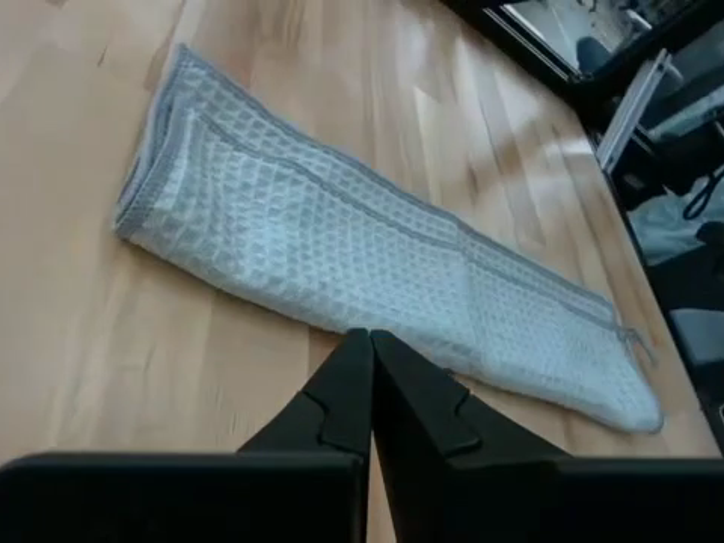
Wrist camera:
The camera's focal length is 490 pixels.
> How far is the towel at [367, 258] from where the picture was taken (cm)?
22.3 centimeters
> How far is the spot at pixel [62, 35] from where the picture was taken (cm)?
18.2 centimeters
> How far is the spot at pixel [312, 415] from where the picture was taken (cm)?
6.7 centimeters
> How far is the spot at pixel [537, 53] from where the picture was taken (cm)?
59.5 centimeters
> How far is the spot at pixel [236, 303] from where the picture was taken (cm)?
17.7 centimeters
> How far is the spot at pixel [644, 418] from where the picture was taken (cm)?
33.0 centimeters
